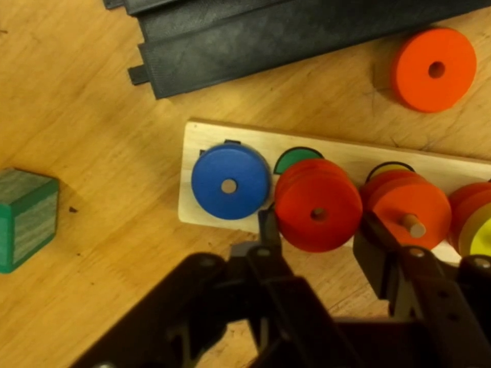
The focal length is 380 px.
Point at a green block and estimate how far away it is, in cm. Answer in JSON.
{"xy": [6, 206], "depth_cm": 16.6}
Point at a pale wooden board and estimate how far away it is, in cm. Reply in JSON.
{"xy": [451, 171], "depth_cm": 18.4}
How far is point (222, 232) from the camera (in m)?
0.21
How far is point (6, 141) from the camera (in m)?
0.20
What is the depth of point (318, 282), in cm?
21.9
